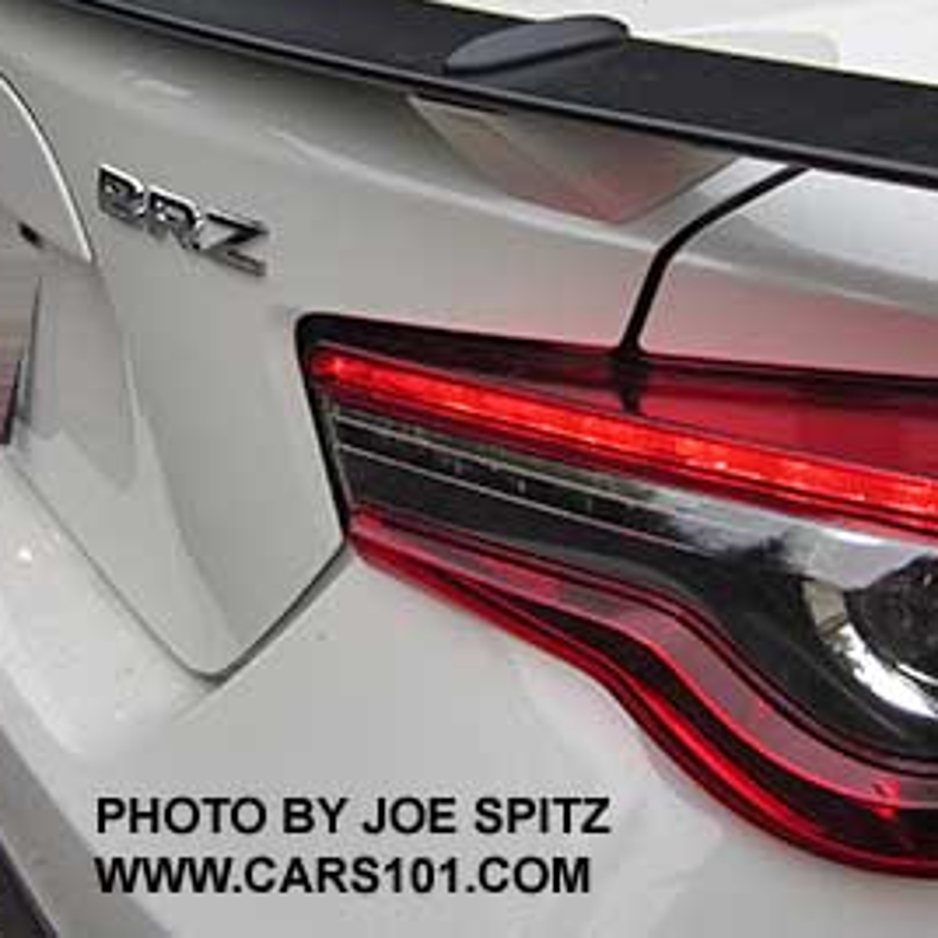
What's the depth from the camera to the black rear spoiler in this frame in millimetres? 1194
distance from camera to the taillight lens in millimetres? 1192
